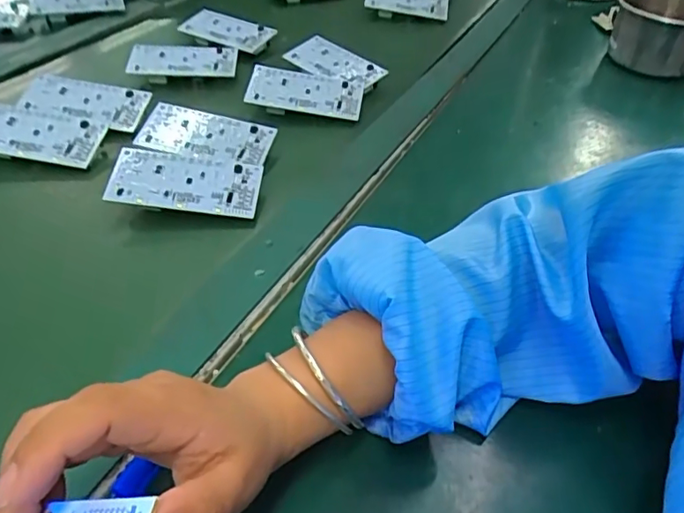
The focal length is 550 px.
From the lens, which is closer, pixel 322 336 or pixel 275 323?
pixel 322 336

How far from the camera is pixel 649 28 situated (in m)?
0.63

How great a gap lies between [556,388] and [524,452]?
0.04 metres

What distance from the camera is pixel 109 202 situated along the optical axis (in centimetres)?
42.6

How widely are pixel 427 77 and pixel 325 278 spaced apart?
0.41 m

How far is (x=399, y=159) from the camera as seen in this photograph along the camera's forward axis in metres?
0.51

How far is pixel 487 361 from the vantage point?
295mm

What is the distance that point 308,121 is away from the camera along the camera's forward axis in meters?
0.54

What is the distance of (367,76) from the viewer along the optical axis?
57.8cm

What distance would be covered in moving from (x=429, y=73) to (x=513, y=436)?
18.16 inches

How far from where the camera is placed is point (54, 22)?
28.01 inches

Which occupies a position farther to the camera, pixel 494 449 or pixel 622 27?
pixel 622 27

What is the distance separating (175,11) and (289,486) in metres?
0.70

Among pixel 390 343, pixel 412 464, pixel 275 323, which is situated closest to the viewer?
pixel 390 343

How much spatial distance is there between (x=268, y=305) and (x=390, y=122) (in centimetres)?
27.5

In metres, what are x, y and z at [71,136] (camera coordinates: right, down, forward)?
(-0.238, -0.106, 0.493)

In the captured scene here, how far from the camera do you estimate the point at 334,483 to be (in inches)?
11.19

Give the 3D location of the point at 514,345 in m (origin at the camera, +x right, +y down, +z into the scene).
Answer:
(0.101, 0.052, 0.316)

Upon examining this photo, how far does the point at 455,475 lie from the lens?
291 millimetres

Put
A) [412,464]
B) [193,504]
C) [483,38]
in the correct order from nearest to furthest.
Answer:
[193,504], [412,464], [483,38]

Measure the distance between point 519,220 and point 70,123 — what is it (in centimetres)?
40.7

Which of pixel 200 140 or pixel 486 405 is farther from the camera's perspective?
pixel 200 140

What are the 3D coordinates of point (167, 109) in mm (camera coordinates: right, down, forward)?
(-157, -133, 503)
